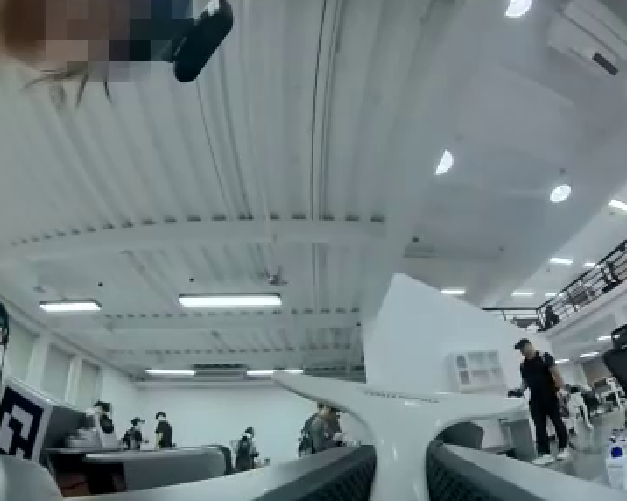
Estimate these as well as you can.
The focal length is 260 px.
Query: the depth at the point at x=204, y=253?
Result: ~286.0 centimetres
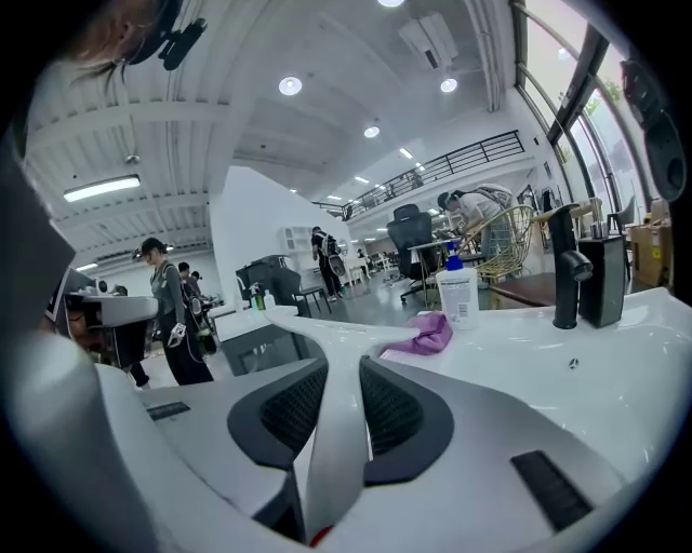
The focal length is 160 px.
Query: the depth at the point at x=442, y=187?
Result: ~437.9 centimetres
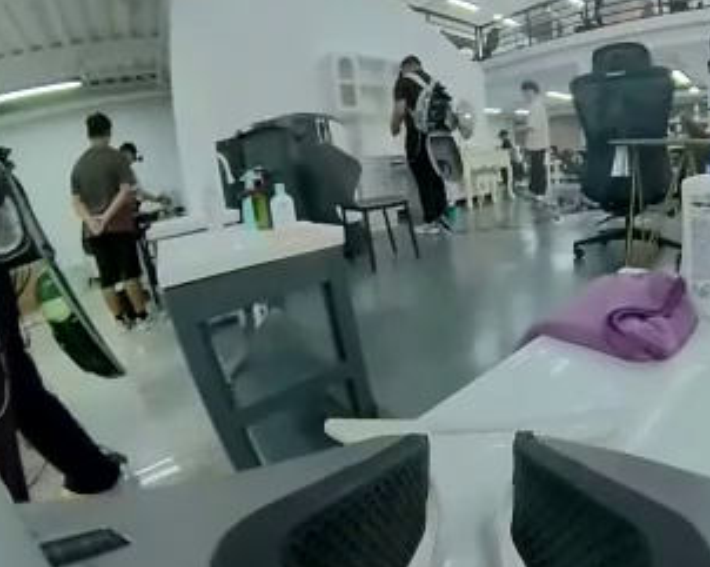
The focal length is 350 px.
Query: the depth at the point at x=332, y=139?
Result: ~247.7 centimetres
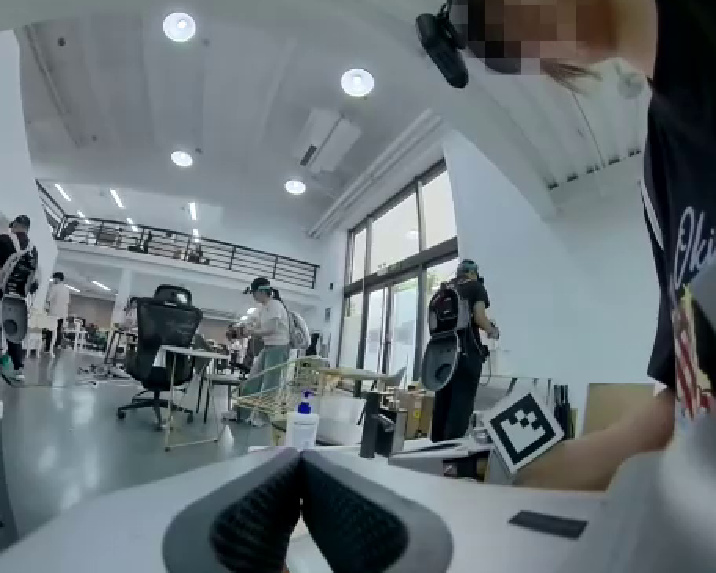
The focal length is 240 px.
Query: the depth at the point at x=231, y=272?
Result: ~533.2 centimetres
